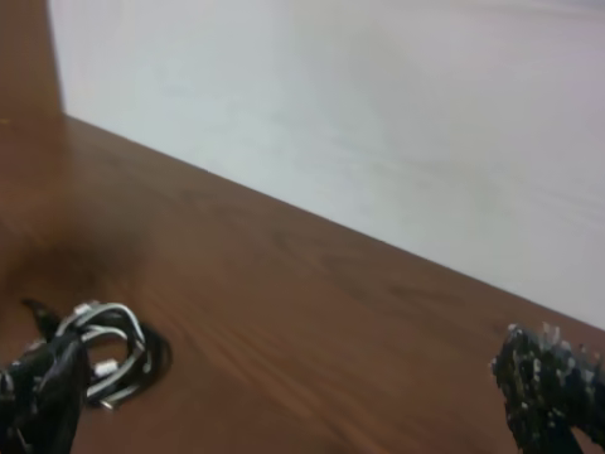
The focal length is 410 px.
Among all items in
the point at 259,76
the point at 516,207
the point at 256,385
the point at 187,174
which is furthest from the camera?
the point at 187,174

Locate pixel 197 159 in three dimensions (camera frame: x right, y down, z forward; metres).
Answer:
(-0.213, -0.136, 0.817)

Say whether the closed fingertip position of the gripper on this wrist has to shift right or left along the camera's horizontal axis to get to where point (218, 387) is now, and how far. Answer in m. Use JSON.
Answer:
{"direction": "left", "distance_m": 0.076}

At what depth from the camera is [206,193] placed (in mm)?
722

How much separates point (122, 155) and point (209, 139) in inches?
7.68

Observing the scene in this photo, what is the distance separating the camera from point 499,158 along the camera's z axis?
542 mm

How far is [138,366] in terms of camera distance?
376mm

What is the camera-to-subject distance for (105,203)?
651mm

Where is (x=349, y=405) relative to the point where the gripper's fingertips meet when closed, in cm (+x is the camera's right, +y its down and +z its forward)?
(4.9, 13.6, 29.7)

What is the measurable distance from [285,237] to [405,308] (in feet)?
0.684

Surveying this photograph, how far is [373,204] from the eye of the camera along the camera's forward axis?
25.98 inches

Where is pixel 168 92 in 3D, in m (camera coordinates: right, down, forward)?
(-0.263, -0.263, 0.786)

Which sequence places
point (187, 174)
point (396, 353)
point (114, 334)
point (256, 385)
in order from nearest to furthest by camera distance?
point (256, 385)
point (114, 334)
point (396, 353)
point (187, 174)

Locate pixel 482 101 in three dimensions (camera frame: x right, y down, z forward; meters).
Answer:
(0.227, -0.159, 0.526)

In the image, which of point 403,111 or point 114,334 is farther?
point 403,111

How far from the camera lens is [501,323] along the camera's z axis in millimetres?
521

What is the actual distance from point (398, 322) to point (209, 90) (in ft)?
1.696

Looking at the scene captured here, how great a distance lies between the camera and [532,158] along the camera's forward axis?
0.523 meters

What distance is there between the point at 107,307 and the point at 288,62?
441 mm

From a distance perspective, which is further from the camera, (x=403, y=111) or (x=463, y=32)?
(x=403, y=111)

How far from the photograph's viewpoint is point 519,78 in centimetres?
49.6

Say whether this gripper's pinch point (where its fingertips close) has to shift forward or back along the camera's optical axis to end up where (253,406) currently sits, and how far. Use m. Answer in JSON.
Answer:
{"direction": "forward", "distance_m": 0.282}

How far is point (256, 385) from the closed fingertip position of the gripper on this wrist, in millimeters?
328

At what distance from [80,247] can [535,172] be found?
60.8cm

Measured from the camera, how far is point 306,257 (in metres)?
0.591

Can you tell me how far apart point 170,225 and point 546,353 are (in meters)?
0.592

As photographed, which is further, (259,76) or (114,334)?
(259,76)
